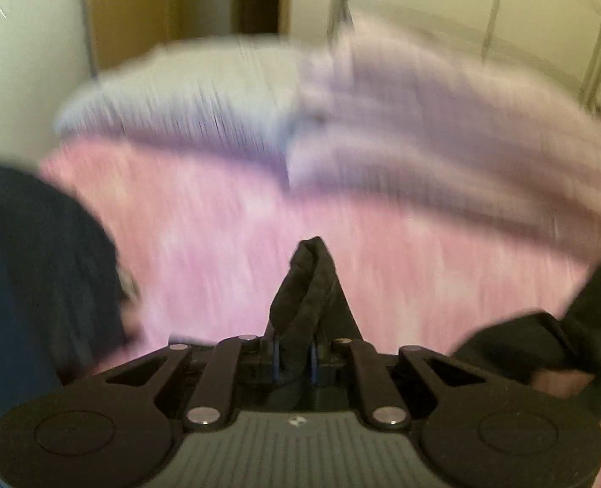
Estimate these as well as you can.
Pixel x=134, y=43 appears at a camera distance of 58 inches.
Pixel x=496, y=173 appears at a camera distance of 19 inches.
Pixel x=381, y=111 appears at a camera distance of 19 inches.
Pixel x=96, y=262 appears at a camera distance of 14 inches.
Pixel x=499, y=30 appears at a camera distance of 51 inches.
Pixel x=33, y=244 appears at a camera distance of 10 inches.
